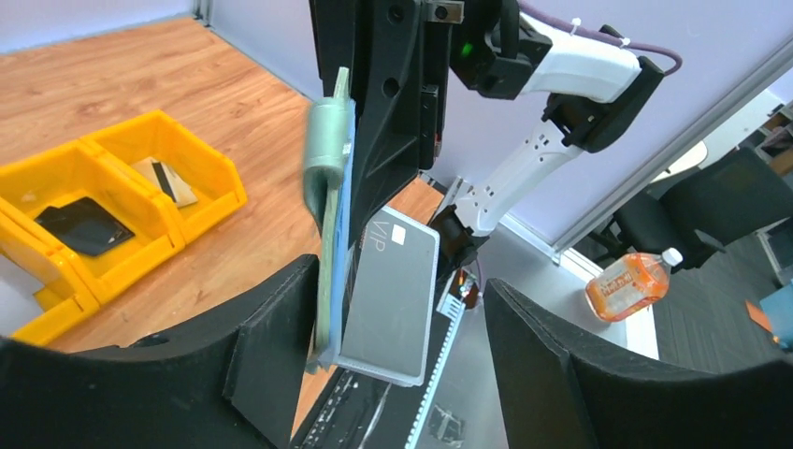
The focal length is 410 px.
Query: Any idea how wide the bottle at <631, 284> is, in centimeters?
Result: about 10.5 centimeters
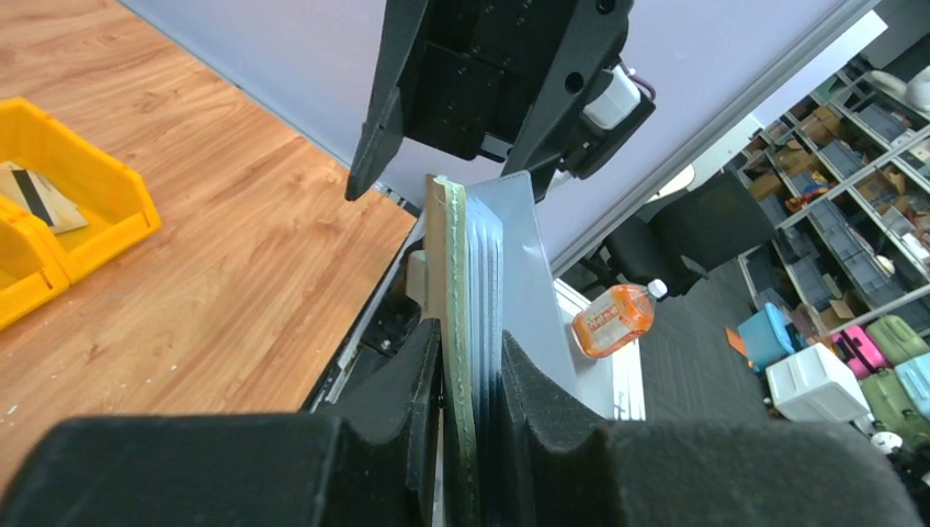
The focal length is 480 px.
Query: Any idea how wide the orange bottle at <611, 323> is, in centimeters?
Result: about 10.2 centimeters
